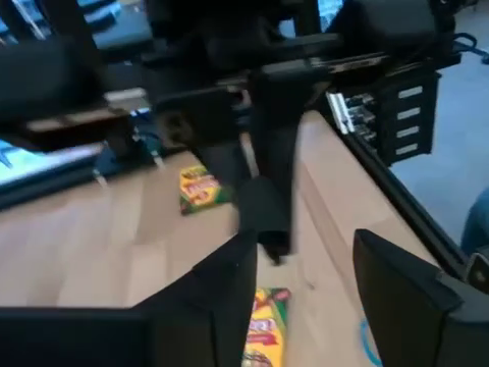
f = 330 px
- forward distance from the fingertips along the tool axis to the yellow-green crayon box at (265, 347): 5 inches
- the yellow-green crayon box at (265, 347) left-right relation to gripper: Left
- the yellow-green crayon box at (265, 347) vertical offset from gripper line, gripper frame: 7 inches down
